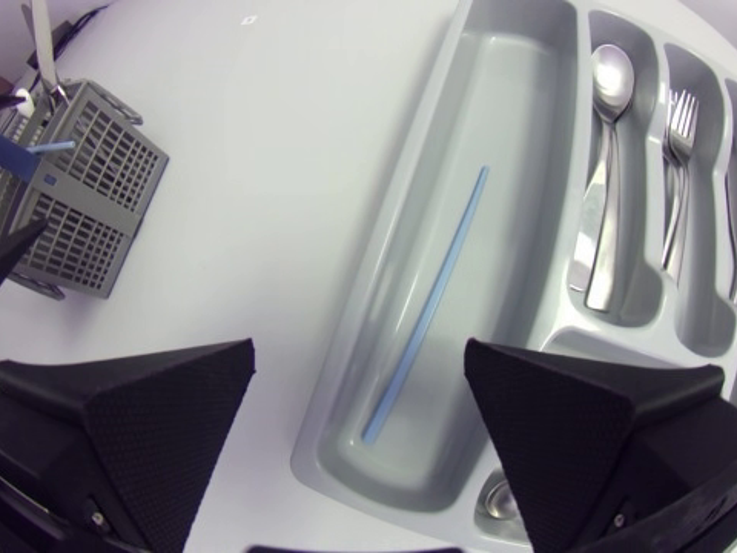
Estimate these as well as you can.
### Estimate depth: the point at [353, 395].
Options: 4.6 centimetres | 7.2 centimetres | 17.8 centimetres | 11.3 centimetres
17.8 centimetres

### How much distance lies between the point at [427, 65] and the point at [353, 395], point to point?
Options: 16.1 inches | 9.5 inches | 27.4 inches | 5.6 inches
9.5 inches

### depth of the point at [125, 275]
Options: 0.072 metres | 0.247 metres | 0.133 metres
0.247 metres

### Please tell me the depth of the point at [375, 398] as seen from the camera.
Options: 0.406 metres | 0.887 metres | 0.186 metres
0.186 metres

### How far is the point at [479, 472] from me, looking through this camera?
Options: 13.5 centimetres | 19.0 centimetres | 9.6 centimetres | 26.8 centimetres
13.5 centimetres

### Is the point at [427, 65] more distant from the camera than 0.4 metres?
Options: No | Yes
No

